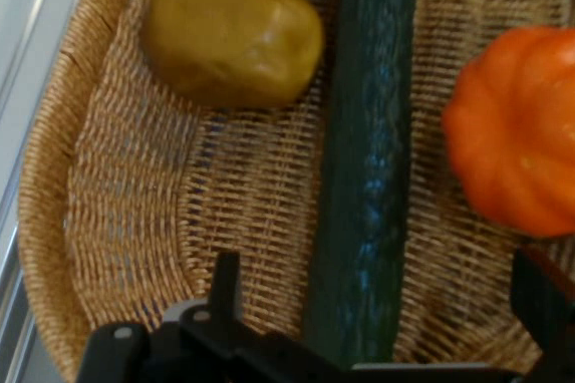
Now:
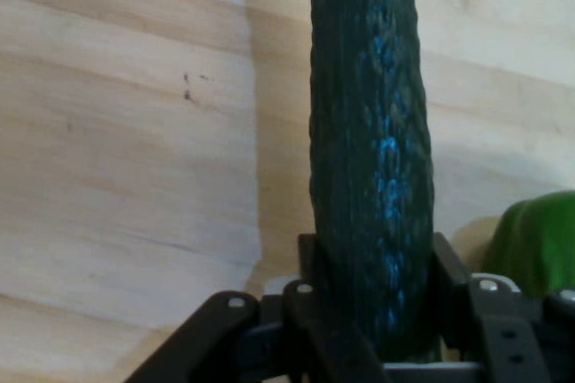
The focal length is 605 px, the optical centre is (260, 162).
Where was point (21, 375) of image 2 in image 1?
out of view
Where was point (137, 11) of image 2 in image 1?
out of view
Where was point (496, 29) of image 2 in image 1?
out of view
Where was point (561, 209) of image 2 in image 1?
out of view
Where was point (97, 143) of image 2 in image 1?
out of view
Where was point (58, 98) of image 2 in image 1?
out of view
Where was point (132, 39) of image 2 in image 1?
out of view
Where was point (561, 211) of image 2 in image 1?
out of view
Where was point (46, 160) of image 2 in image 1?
out of view
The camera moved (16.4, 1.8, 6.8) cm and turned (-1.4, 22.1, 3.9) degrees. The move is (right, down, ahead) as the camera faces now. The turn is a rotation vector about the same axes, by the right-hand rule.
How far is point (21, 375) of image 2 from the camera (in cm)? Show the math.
Match in image 1: out of view, so can't triangulate
Depth by eye ≈ 21.5 cm
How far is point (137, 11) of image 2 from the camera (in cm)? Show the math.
Match in image 1: out of view, so can't triangulate
Depth by eye ≈ 26.2 cm
